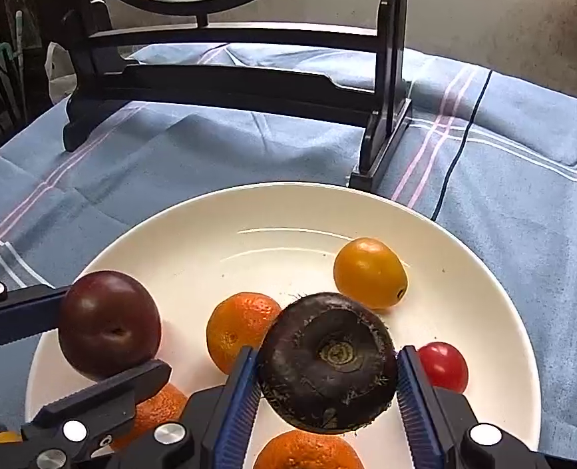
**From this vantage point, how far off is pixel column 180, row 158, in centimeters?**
36.6 cm

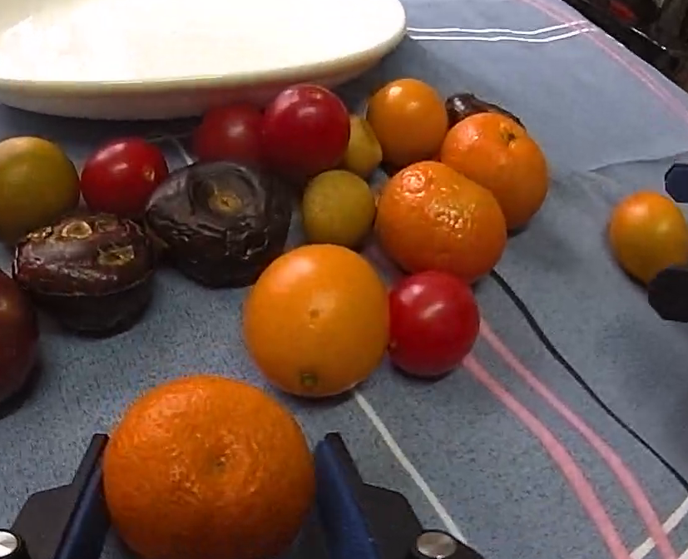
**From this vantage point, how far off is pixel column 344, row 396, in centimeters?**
13.9 cm

